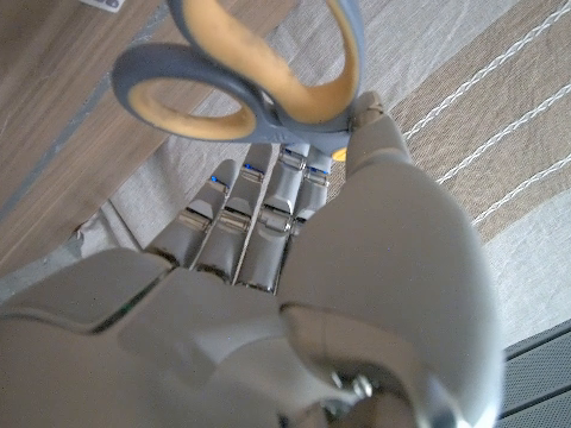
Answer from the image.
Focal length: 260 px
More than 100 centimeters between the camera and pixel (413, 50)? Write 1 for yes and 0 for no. 0
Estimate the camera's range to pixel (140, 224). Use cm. Roughly 63 centimeters
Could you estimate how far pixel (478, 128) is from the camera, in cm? Roughly 48 centimeters
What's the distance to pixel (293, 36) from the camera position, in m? Roughly 0.49 meters
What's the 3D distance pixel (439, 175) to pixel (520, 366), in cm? Roughly 119 centimeters
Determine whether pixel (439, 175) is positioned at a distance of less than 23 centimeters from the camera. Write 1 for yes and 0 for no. 0
